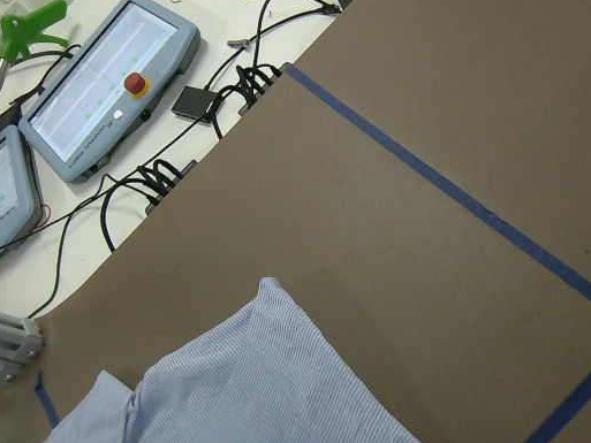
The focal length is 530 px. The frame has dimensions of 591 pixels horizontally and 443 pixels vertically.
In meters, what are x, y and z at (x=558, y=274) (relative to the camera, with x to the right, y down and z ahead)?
(0.181, 0.037, 0.359)

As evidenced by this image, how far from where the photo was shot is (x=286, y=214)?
487 millimetres

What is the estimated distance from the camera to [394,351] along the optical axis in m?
0.389

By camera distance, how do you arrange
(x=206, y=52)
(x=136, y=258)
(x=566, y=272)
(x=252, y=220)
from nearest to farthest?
(x=566, y=272)
(x=252, y=220)
(x=136, y=258)
(x=206, y=52)

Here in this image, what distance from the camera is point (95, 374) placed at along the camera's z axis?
1.671 feet

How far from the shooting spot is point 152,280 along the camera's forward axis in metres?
0.528

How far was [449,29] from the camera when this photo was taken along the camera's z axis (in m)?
0.491

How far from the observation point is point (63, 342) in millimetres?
544

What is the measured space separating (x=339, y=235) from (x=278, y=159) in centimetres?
11.2

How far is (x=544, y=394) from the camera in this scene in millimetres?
332

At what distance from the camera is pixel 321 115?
0.518 meters

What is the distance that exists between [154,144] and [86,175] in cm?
12.0

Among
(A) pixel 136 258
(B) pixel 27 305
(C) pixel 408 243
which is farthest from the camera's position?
(B) pixel 27 305

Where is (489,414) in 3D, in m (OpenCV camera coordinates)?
(0.127, 0.127, 0.342)

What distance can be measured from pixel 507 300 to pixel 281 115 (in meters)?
0.290

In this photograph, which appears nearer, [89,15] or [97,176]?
[97,176]

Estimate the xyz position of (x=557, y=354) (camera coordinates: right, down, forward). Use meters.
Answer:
(0.171, 0.087, 0.338)

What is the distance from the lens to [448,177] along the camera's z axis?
429mm

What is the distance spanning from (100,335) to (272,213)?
208 millimetres

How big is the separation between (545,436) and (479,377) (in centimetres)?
5.3

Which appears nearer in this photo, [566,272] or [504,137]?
[566,272]

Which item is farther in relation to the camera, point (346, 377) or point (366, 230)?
point (366, 230)

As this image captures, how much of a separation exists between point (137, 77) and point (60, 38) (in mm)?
341
